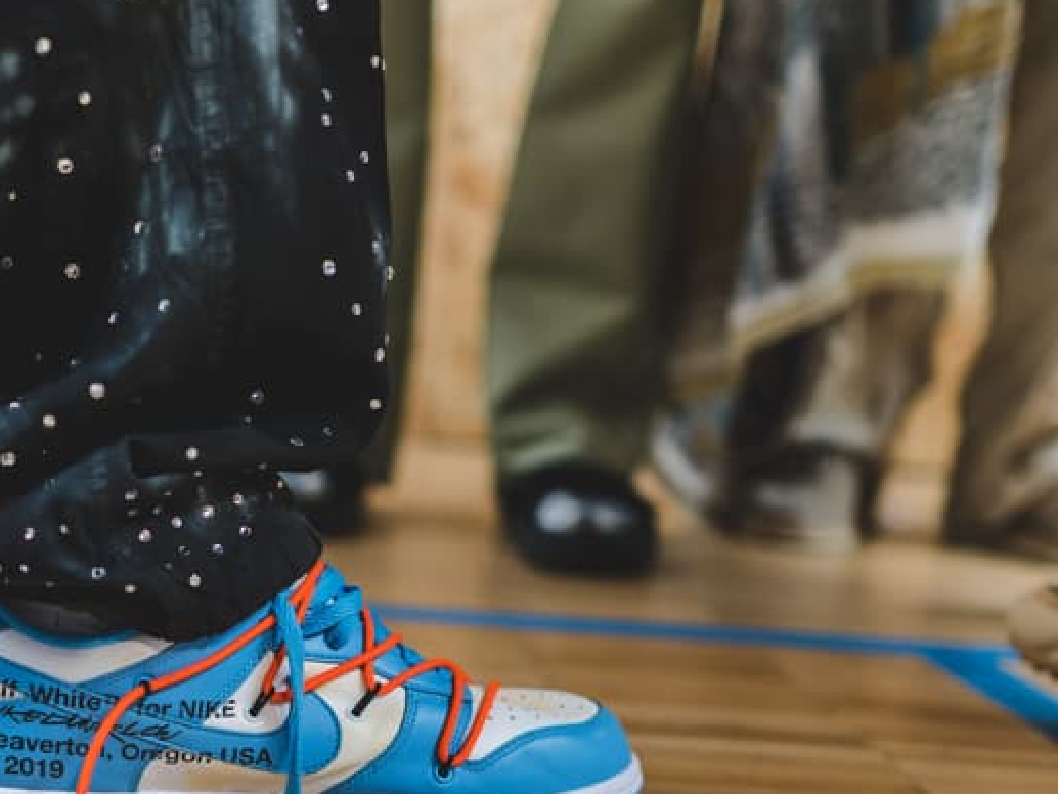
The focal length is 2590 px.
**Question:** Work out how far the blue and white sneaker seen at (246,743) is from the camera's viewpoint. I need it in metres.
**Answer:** 1.075 metres

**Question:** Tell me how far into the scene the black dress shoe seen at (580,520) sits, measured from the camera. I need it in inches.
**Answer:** 72.6 inches

